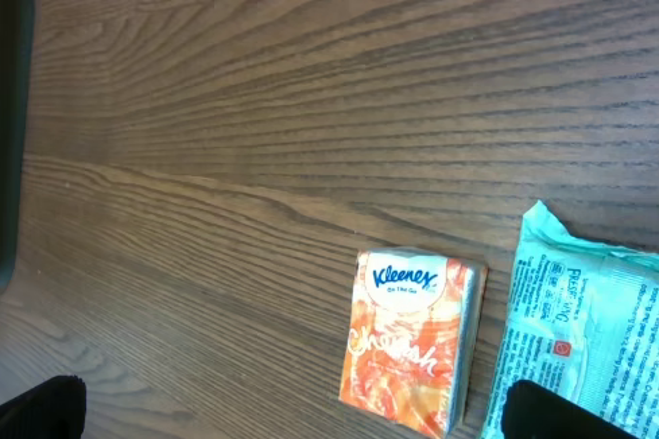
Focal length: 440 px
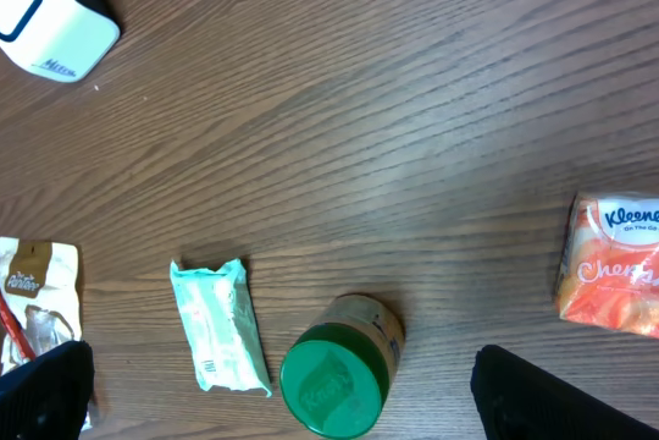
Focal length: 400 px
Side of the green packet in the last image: left.
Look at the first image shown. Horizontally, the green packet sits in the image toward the right.
